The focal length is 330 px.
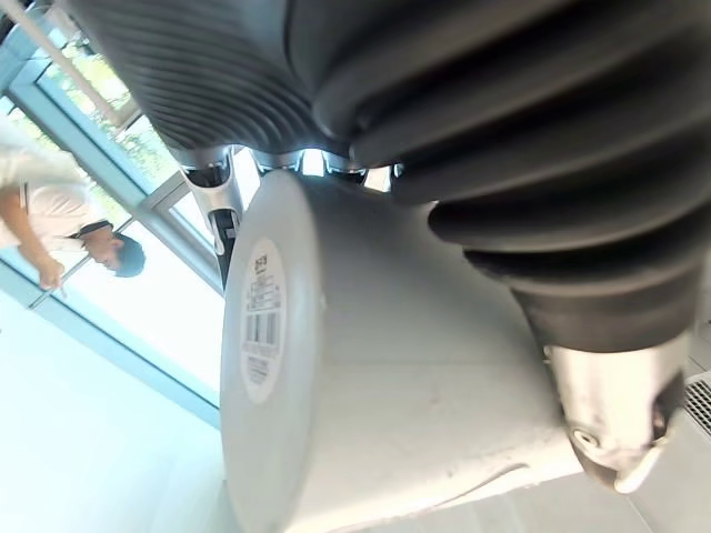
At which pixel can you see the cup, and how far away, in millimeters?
(378, 390), 67 millimeters

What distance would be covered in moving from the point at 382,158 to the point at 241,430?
0.277ft

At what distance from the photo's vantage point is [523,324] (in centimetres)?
8.5

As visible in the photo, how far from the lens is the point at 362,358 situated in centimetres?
6.7

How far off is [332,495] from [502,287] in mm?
62

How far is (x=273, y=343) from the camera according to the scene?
0.081 m

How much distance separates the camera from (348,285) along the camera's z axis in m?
0.071

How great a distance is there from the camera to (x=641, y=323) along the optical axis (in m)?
0.061

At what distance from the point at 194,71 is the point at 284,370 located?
6.4 centimetres

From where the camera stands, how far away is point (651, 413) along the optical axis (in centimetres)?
7.1

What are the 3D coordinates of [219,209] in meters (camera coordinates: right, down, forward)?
(-0.053, -0.024, 0.122)

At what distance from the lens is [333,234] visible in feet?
0.244

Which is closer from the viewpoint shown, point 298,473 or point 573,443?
point 298,473

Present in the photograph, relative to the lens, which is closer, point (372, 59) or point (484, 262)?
point (372, 59)

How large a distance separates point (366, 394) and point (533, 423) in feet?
0.147

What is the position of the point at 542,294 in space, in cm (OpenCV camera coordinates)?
(3.5, 0.4, 6.6)

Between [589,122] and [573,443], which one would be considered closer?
[589,122]

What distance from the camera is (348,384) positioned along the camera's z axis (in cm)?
6.6
